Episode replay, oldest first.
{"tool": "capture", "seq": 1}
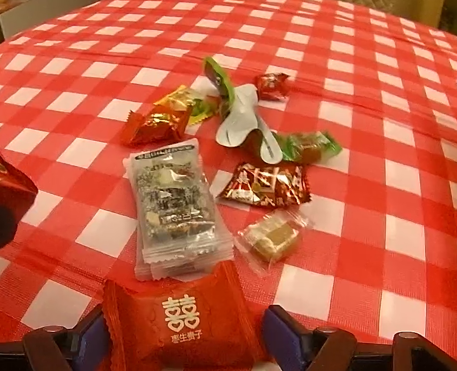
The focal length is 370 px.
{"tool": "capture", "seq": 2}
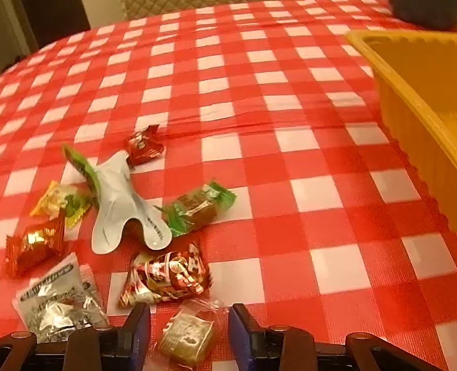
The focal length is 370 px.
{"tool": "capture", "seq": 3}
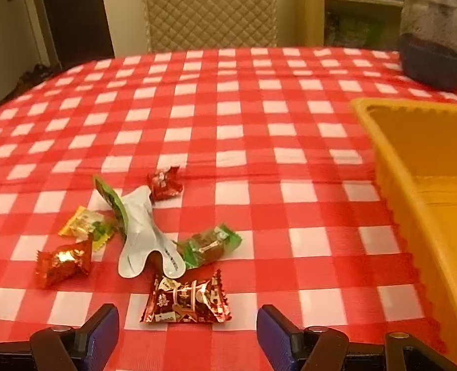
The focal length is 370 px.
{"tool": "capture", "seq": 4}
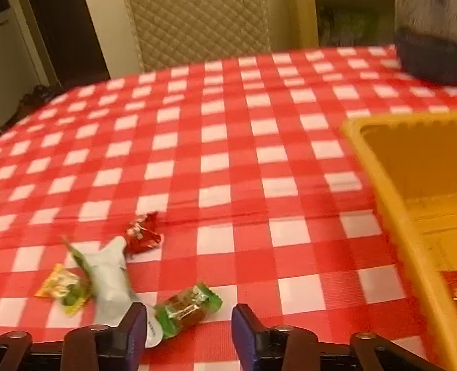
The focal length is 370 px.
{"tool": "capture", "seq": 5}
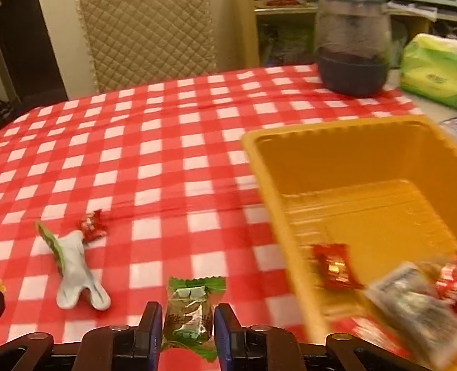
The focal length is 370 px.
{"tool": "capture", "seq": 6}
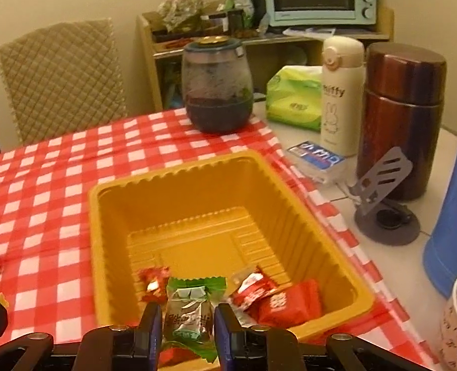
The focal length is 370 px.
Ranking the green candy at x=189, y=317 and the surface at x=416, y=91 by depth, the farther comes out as the surface at x=416, y=91.
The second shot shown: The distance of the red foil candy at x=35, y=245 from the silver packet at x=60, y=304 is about 5.5 centimetres.
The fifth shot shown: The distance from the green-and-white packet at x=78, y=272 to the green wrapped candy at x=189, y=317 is 18.9 centimetres.
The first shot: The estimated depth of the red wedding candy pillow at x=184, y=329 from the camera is 13.5 centimetres.
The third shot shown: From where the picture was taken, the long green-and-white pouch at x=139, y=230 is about 24.3 centimetres away.
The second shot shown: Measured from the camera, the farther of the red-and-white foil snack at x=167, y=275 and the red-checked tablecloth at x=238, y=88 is the red-checked tablecloth.
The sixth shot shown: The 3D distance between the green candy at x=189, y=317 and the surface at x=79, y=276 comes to 30.9 centimetres.
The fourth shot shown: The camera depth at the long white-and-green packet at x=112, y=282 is 22.5 centimetres.
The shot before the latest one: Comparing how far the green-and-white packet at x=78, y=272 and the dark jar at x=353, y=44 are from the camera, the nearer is the green-and-white packet.
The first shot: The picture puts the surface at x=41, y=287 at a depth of 16.6 centimetres.
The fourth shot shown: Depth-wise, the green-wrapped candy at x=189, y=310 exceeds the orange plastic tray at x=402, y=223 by 3.7 centimetres.
